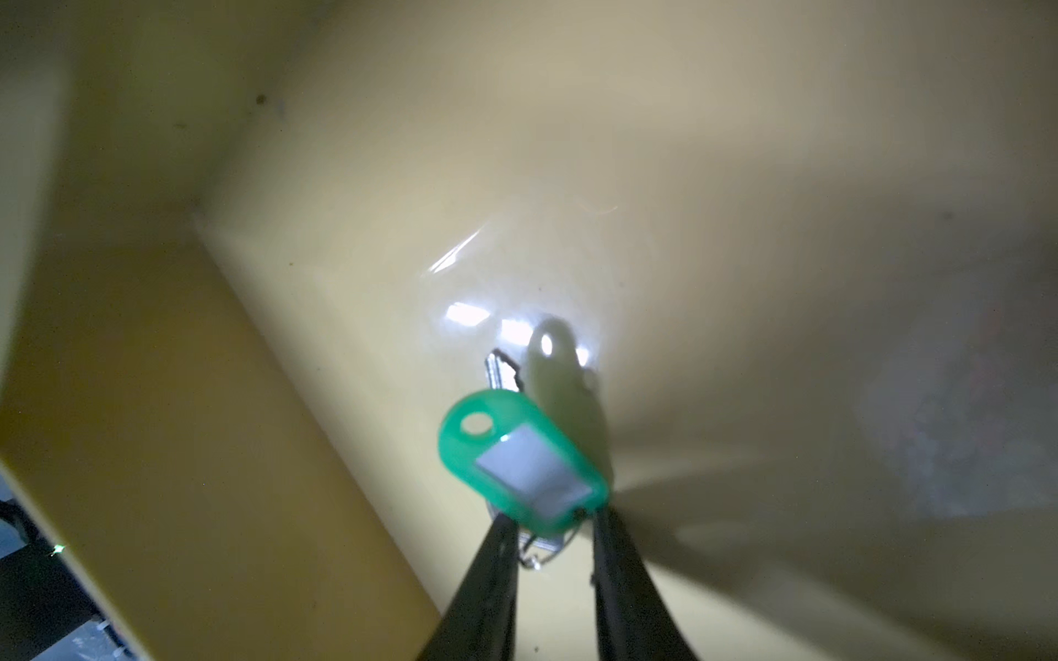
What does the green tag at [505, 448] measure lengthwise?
Around 4.0 centimetres

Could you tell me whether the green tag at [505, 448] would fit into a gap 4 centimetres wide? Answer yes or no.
Yes

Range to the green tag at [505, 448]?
Around 8.1 centimetres

